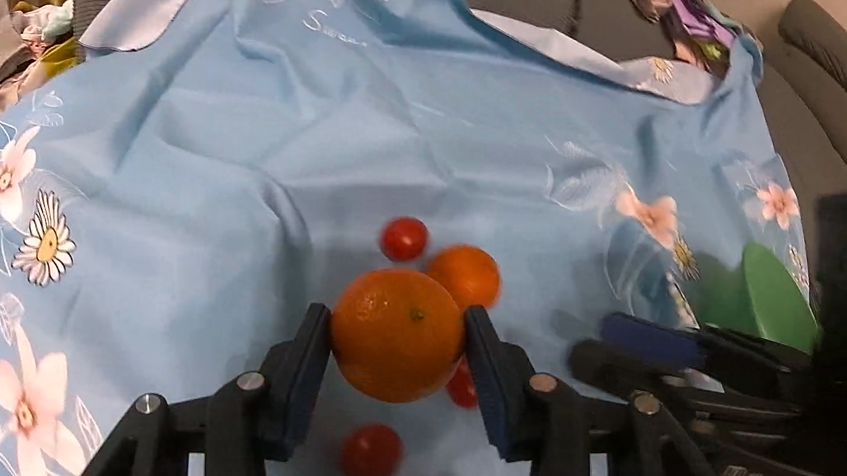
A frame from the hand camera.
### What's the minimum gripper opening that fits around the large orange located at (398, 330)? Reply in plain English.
Roughly 0.041 metres.

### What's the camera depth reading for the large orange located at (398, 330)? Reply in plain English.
Roughly 0.098 metres.

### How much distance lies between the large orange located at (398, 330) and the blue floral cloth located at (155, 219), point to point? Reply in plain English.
Close to 0.160 metres.

